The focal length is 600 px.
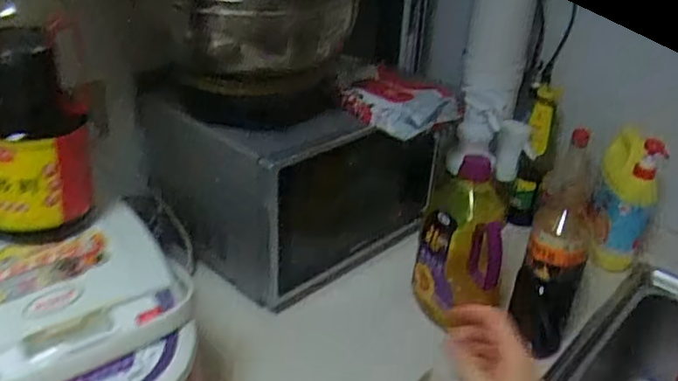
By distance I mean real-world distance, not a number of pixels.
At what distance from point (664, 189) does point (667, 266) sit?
169 millimetres

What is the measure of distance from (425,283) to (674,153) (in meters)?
0.49

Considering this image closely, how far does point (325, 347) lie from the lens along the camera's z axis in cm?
102.6

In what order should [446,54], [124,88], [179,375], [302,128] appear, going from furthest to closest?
1. [446,54]
2. [302,128]
3. [124,88]
4. [179,375]

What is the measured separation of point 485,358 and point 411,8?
0.59 meters

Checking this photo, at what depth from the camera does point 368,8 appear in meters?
0.80

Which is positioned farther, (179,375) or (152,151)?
(152,151)

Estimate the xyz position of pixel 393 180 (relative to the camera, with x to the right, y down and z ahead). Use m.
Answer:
(0.094, -0.017, 1.040)

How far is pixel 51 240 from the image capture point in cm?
63.3

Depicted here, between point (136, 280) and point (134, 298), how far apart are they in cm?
2.2

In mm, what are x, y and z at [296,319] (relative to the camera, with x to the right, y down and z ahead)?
(-70, 212, 997)

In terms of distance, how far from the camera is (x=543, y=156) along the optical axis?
1.14m

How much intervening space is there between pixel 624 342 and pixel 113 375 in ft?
3.09

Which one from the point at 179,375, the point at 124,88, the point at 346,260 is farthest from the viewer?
the point at 346,260

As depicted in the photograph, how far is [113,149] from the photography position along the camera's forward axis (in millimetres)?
962

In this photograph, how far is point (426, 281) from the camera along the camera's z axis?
0.93m

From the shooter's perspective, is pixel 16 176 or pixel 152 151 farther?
pixel 152 151

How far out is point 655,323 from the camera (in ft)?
3.81

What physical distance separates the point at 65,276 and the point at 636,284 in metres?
0.97

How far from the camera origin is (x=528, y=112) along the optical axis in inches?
43.97

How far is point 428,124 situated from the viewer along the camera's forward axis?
950 millimetres

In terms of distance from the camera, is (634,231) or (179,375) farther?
(634,231)

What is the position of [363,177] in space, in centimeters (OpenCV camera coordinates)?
(4.1, -2.1, 99.9)
